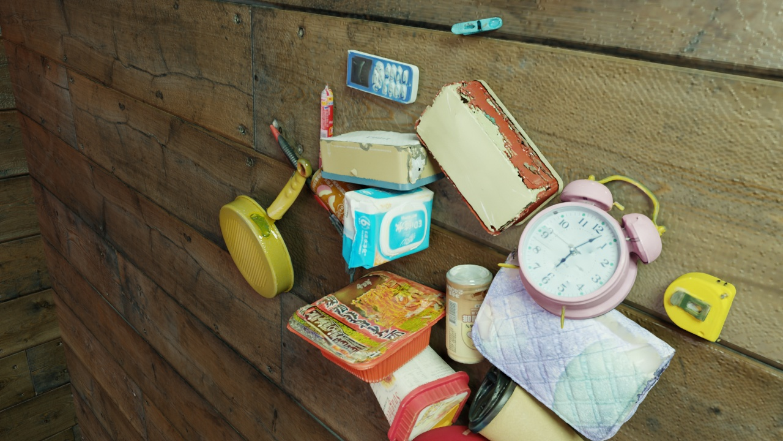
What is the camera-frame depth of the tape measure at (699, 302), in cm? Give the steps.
Opposite edges: (666, 289), (727, 315)
Real size across the view ≈ 6.4 cm
Size in the image = √((727 − 666)² + (315 − 289)²) = 66 px
Focal length ≈ 560 px
Distance from the camera = focal length × real size / size in the image = 560 × 6.4 / 66 = 54.3 cm
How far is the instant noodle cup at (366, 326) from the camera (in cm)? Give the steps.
Opposite edges: (287, 328), (444, 295)
Real size across the view ≈ 21.9 cm
Size in the image = √((444 − 287)² + (328 − 295)²) = 160 px
Distance from the camera = focal length × real size / size in the image = 560 × 21.9 / 160 = 76.7 cm
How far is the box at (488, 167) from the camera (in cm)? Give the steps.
Opposite edges: (438, 92), (533, 215)
Real size across the view ≈ 17.6 cm
Size in the image = √((533 − 438)² + (215 − 92)²) = 155 px
Distance from the camera = focal length × real size / size in the image = 560 × 17.6 / 155 = 63.6 cm
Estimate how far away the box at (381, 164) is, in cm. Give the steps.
Opposite edges: (320, 157), (440, 169)
Real size across the view ≈ 16.1 cm
Size in the image = √((440 − 320)² + (169 − 157)²) = 121 px
Distance from the camera = focal length × real size / size in the image = 560 × 16.1 / 121 = 74.5 cm
